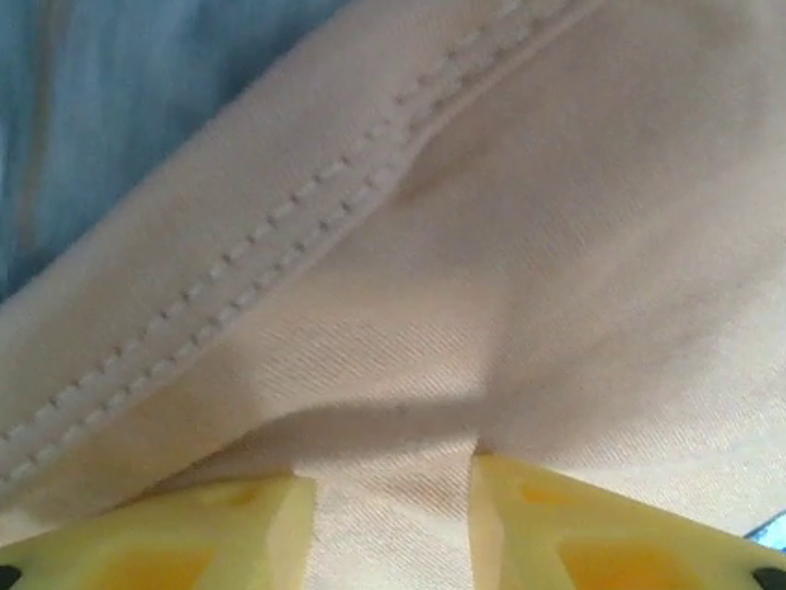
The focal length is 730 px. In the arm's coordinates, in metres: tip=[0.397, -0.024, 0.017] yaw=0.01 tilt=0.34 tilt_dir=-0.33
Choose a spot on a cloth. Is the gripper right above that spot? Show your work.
Cloth: pixel (592, 205)
Spot straight below the gripper: (382, 497)
Error right in the image ≈ 0.023 m
Error up in the image ≈ 0.040 m
Image right, in the arm's axes = (cos(yaw), sin(yaw)) = (cos(0.01), sin(0.01)) = (1.000, 0.010)
Image up, in the arm's axes = (-sin(yaw), cos(yaw)) = (-0.010, 1.000)
Move = error right × image right + error up × image up = 0.023 × (1.000, 0.010) + 0.040 × (-0.010, 1.000) = (0.023, 0.040) m
Target = tip + move = (0.397, -0.024) + (0.023, 0.040) = (0.420, 0.016) m
Distance to move = √(0.023² + 0.040²) = 0.046 m
Lined up (within 0.02 m)? 0.046 ≥ 0.02, so no
